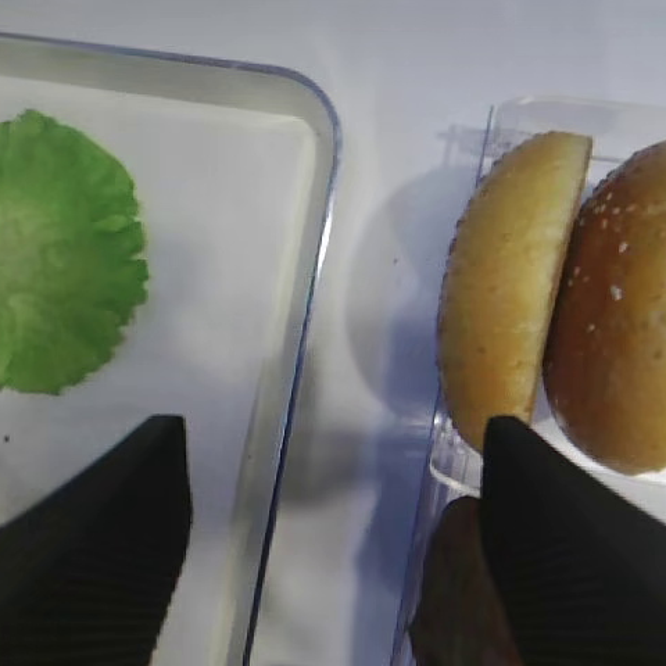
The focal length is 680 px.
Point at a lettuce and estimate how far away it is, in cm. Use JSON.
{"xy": [21, 267], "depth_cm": 28.9}
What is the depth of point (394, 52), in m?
0.265
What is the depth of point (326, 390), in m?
0.267
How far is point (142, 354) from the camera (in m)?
0.280
